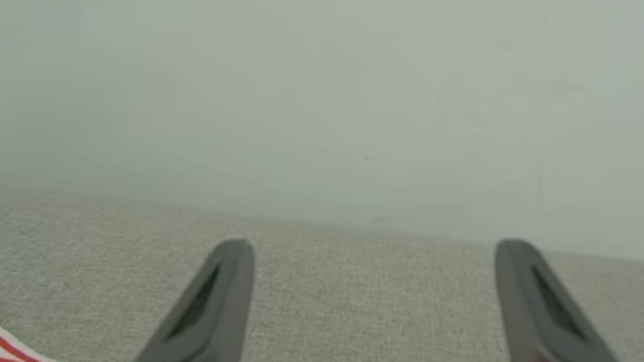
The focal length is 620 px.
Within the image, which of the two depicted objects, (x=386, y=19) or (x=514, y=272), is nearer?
(x=514, y=272)

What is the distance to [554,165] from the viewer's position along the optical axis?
1.815 ft

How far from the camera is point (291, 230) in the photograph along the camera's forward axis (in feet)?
1.303

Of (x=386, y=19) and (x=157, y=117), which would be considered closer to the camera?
(x=386, y=19)

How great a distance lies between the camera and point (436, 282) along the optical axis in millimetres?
344

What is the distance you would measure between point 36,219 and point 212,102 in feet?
0.751

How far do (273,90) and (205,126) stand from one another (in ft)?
0.252

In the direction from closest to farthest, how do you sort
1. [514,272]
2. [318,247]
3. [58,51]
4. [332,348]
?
[514,272], [332,348], [318,247], [58,51]

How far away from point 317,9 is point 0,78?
310mm

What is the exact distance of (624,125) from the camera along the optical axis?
0.531 metres

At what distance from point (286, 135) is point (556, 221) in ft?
0.894

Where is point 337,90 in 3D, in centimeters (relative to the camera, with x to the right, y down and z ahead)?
(1.5, -8.1, 55.6)

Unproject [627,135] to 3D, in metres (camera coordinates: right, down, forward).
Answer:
(0.276, -0.042, 0.534)

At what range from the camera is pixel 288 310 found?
11.99 inches

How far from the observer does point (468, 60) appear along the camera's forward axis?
529 mm

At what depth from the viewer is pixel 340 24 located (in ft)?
1.751

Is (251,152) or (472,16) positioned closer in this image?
(472,16)

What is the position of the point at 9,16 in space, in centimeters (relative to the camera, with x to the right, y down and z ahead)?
(-28.0, -14.7, 57.5)

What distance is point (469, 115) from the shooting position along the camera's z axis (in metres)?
0.547

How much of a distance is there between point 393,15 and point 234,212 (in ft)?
0.809

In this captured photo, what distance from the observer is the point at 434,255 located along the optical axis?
1.248 feet

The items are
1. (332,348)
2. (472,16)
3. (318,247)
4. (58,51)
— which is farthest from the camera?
(58,51)

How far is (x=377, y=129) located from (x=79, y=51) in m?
0.280
